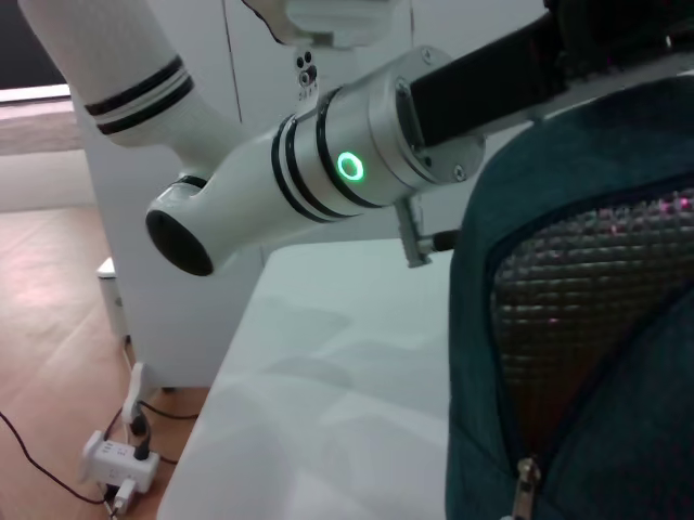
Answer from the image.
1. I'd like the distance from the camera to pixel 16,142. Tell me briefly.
Estimated at 3.40 meters.
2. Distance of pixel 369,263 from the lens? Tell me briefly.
About 0.60 meters from the camera.
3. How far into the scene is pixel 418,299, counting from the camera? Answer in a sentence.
It's about 0.53 meters away.
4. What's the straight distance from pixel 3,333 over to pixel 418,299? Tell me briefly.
Around 1.89 meters, point to point.
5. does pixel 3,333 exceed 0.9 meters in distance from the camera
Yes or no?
yes
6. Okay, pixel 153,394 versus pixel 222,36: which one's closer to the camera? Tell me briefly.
Going with pixel 222,36.
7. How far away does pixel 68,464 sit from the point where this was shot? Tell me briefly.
Somewhere near 1.50 meters.
